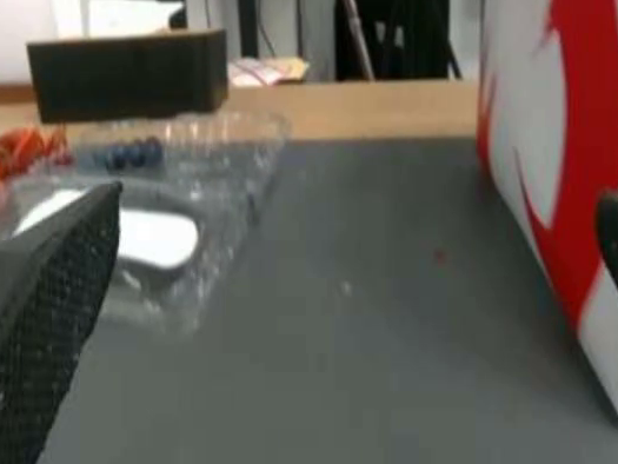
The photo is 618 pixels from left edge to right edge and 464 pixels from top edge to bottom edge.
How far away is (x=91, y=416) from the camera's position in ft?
0.879

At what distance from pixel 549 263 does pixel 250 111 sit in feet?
1.515

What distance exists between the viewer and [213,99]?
0.705 metres

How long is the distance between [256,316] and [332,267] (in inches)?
2.41

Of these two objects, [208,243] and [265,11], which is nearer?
[208,243]

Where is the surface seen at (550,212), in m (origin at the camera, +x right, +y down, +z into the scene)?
(0.120, -0.007, 0.285)

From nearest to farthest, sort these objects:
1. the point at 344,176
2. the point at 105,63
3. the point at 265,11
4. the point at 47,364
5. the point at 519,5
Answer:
the point at 47,364, the point at 519,5, the point at 344,176, the point at 105,63, the point at 265,11

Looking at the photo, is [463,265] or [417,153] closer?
[463,265]

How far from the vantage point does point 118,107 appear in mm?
697

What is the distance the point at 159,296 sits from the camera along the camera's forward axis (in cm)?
34.1

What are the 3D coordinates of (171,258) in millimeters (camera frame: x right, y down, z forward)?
(-83, 12, 345)

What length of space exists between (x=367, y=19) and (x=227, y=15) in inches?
54.53

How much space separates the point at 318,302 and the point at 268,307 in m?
0.029

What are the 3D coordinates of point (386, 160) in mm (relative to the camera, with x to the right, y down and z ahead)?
(72, -49, 526)

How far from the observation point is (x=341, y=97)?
0.738 m

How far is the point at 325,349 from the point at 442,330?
2.41 inches

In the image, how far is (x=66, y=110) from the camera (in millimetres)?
705

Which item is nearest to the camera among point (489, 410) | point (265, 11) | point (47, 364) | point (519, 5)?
point (47, 364)

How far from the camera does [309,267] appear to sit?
1.209ft

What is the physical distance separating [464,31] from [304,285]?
8.179ft

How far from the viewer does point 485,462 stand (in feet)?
0.743

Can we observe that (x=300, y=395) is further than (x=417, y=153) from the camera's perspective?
No

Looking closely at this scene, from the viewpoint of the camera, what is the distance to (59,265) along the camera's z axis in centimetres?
9.6
